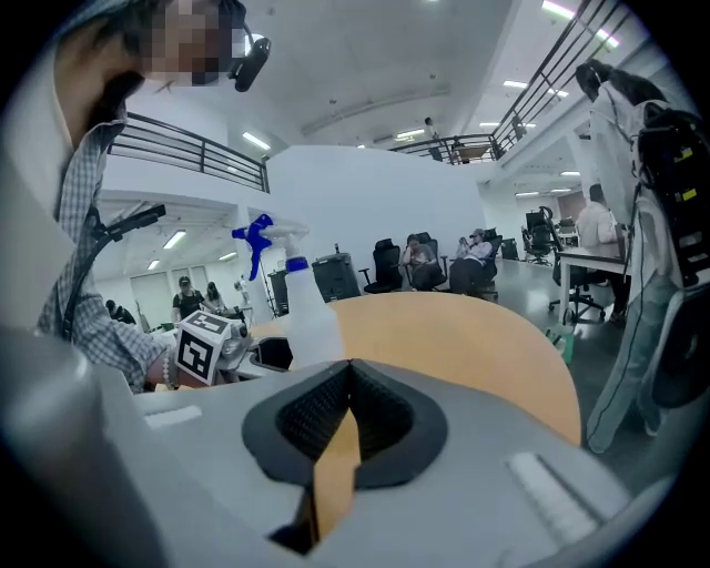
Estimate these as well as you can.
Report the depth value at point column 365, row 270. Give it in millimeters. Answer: About 2490 mm
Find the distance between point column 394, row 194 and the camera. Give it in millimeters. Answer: About 2380 mm
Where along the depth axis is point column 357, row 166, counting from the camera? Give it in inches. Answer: About 94.8 in
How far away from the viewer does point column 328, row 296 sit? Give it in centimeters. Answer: About 223.7 cm
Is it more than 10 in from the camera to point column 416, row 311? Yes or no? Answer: Yes
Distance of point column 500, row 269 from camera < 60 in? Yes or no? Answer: No
